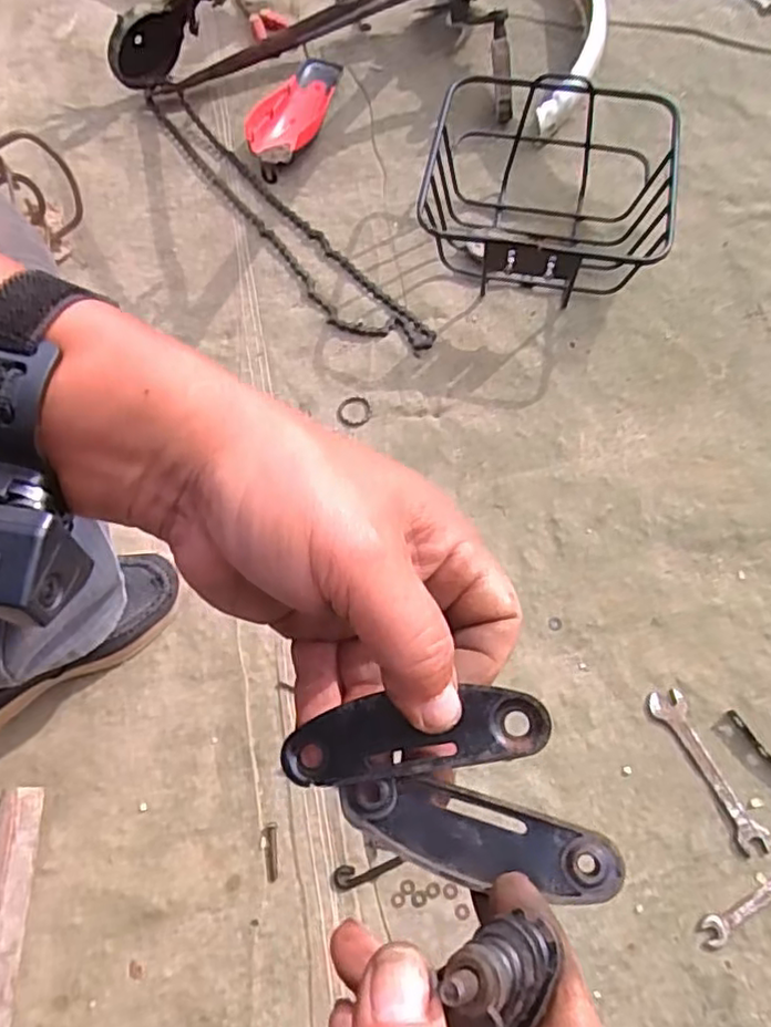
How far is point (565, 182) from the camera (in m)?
0.73
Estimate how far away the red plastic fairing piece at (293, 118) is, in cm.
90.1
